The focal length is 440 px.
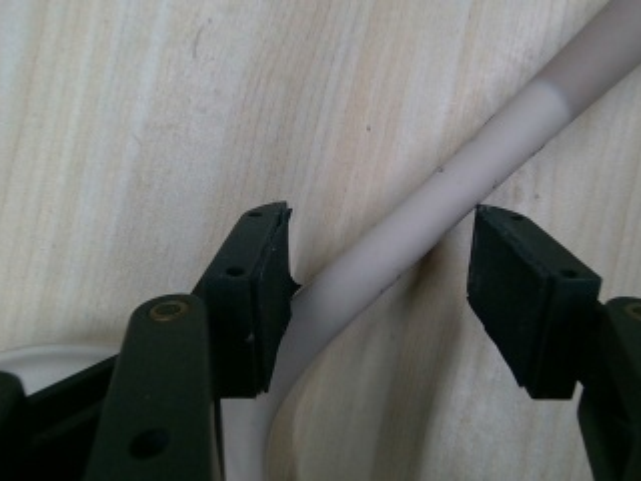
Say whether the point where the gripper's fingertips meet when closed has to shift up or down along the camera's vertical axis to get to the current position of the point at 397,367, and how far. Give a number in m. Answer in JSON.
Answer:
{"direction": "down", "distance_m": 0.032}

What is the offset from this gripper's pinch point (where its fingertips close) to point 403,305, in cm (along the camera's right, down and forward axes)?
(0.5, 1.6, 0.7)

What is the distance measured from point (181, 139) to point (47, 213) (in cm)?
4.1

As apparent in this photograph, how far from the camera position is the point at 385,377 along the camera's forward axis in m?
0.116

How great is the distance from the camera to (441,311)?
117 mm

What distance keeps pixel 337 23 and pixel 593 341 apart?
10.7 centimetres

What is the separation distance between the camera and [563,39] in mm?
124

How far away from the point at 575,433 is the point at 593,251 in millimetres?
50

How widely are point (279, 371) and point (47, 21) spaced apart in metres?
0.118

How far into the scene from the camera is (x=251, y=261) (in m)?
0.078

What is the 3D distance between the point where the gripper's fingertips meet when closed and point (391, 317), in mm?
20

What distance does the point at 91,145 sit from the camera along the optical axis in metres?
0.125

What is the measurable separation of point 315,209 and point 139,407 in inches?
2.99

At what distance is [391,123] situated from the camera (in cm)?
12.3

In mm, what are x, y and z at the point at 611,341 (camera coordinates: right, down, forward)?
(45, 15, 63)

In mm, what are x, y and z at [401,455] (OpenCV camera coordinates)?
(22, 57, 114)

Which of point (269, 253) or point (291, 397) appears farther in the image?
point (291, 397)

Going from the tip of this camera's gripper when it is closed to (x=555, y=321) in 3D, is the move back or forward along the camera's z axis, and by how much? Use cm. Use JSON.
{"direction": "back", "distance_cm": 3.9}

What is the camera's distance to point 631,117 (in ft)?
0.396

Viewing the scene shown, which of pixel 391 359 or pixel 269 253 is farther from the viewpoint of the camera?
pixel 391 359

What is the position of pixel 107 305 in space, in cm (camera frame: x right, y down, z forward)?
(-5.7, 1.7, 12.1)

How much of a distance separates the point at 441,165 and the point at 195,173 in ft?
0.226

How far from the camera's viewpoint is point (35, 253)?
0.403ft

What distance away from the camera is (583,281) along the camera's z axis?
68mm
